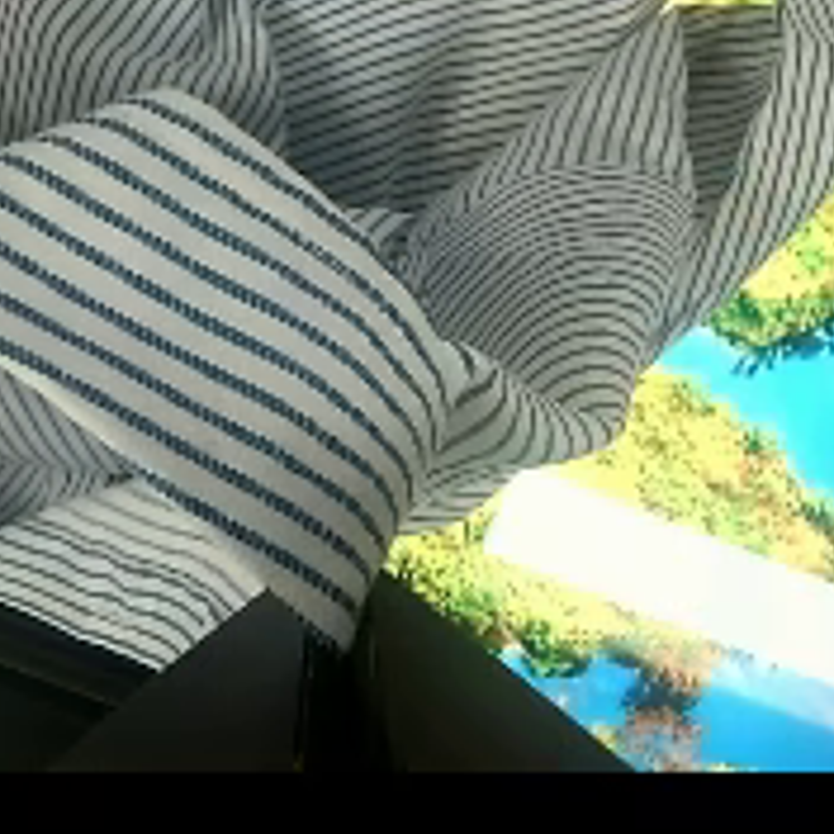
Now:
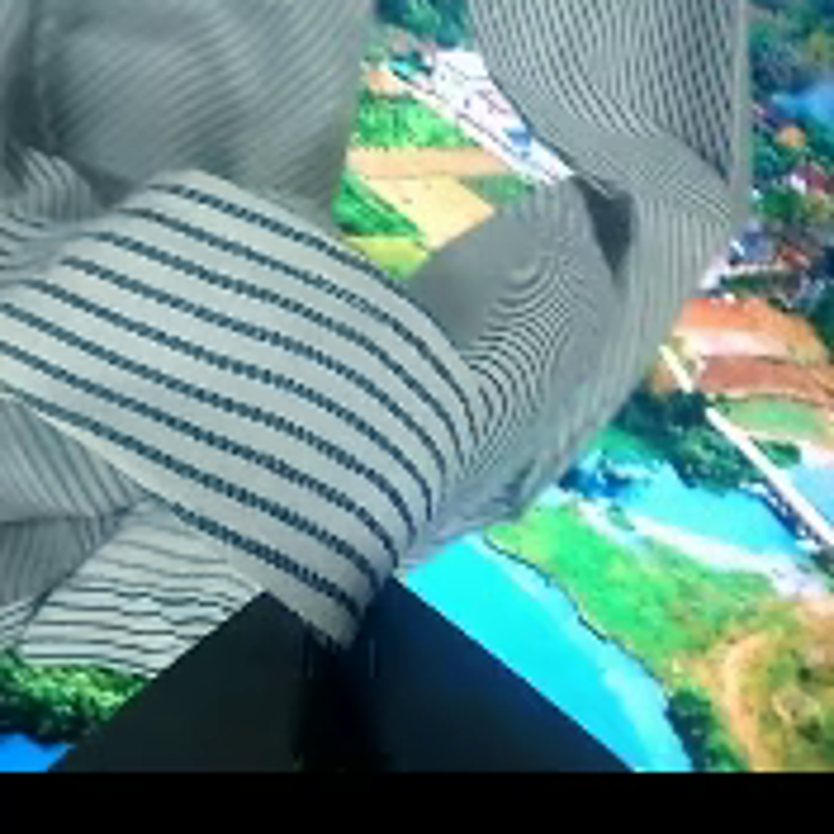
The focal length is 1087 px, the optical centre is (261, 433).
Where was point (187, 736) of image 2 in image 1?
on the gripper
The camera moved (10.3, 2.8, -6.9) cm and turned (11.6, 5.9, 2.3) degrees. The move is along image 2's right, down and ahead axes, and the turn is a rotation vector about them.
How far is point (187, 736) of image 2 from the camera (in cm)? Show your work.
Match in image 1: it moves with the camera, so can't triangulate
Depth ≈ 10.7 cm
